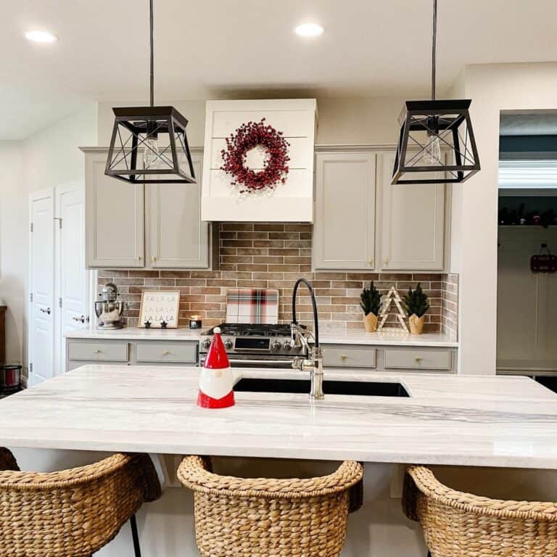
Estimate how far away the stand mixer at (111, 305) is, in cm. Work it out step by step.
Opposite edges: (109, 282), (109, 328)
True span ≈ 36.3 cm
Apparent span = 328 − 282 = 46 px
Focal length ≈ 530 px
Depth = focal length × true span / apparent span = 530 × 36.3 / 46 = 418.2 cm
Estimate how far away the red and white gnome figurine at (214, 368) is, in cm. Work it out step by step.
Opposite edges: (216, 327), (216, 409)
True span ≈ 30.2 cm
Apparent span = 409 − 327 = 82 px
Depth = focal length × true span / apparent span = 530 × 30.2 / 82 = 195.2 cm
